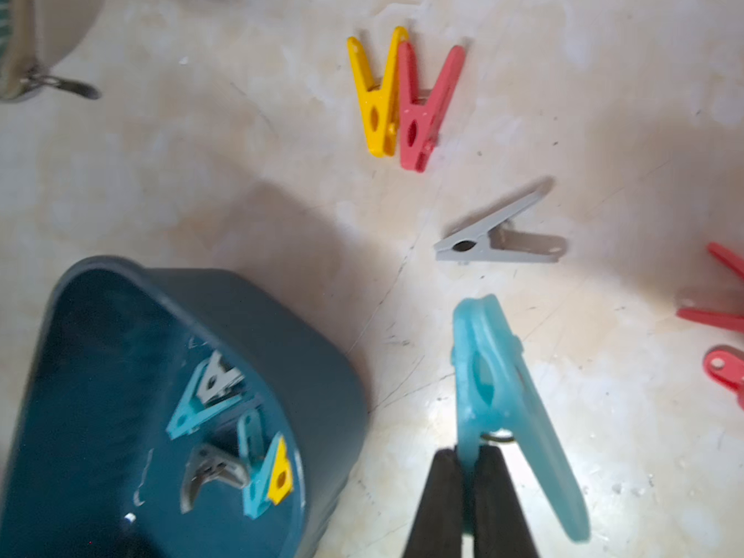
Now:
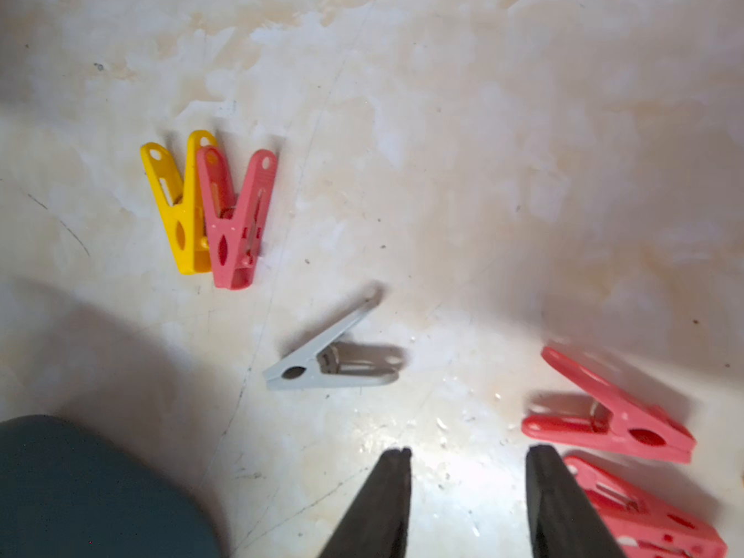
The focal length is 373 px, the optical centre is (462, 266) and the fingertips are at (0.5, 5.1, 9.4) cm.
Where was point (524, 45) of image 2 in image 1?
out of view
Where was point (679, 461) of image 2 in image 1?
out of view
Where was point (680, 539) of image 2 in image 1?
out of view
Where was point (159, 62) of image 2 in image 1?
out of view
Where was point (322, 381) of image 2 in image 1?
[490, 256]
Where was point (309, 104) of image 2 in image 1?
[502, 8]
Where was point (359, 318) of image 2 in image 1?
[527, 205]
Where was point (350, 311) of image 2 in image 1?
[515, 201]
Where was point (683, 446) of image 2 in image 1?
out of view
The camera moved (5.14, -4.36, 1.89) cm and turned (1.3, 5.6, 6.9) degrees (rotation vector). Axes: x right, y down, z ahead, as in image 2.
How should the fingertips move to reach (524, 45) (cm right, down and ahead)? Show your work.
Match in image 1: out of view, so can't triangulate
Estimated depth ≈ 13.5 cm
Right of the camera ≈ 2.2 cm
Down from the camera ≈ -7.5 cm
From the fingertips = (right, down, depth) - fingertips = (2.2, -7.5, 13.5) - (0.5, 5.1, 9.4) = (1.7, -12.6, 4.1) cm
Is that point where the fingertips would close? no
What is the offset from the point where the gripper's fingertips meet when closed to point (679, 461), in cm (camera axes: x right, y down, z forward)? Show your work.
Match in image 1: out of view, so can't triangulate
Estimated depth ≈ 12.3 cm
Right of the camera ≈ 7.2 cm
Down from the camera ≈ 6.0 cm
From the fingertips = (right, down, depth) - fingertips = (7.2, 6.0, 12.3) - (0.5, 5.1, 9.4) = (6.7, 0.9, 2.9) cm
Is that point where the fingertips would close? no
